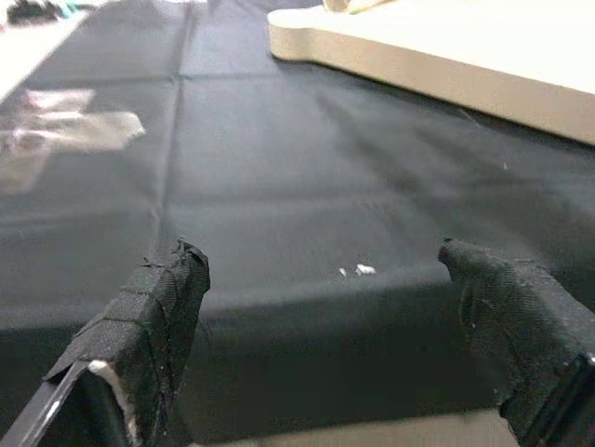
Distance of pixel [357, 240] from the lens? 203 mm
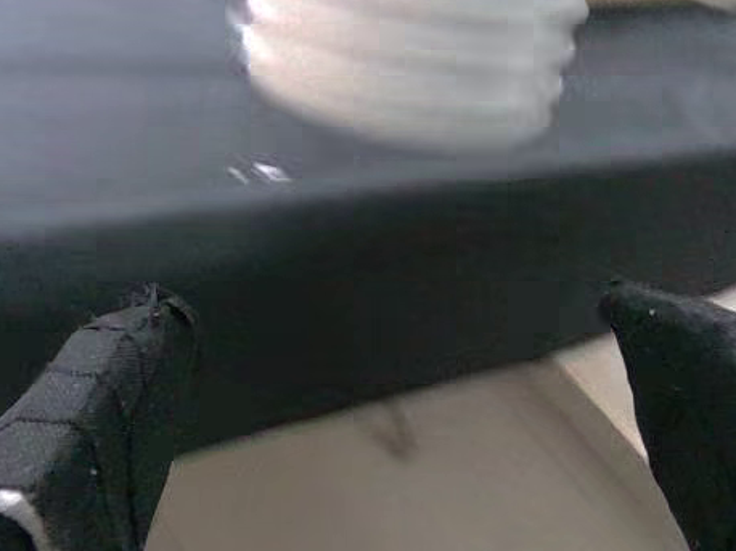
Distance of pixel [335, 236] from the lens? 228 mm
